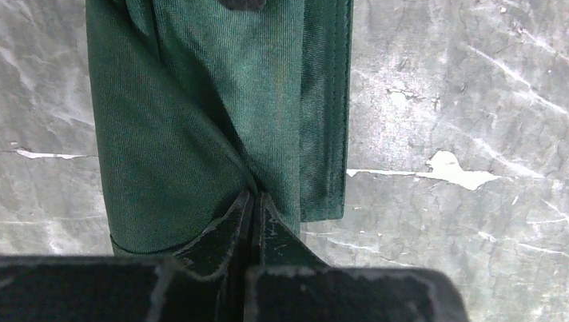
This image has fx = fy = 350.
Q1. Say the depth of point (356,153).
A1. 15.2 centimeters

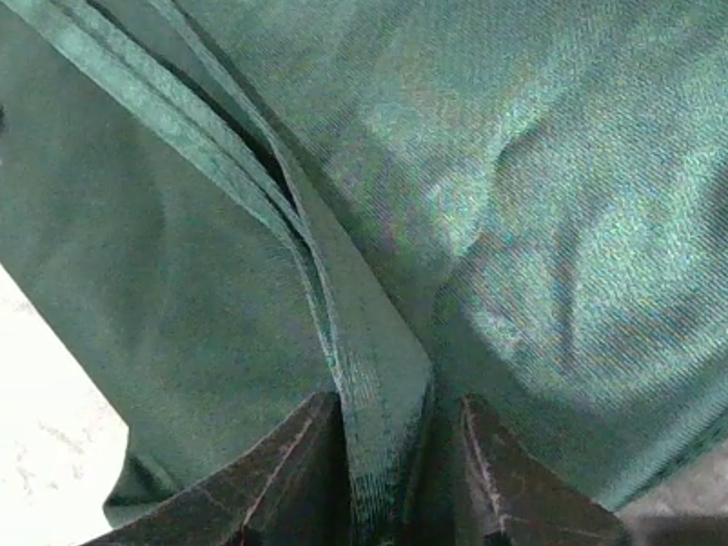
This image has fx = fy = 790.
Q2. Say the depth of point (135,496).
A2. 19.6 centimeters

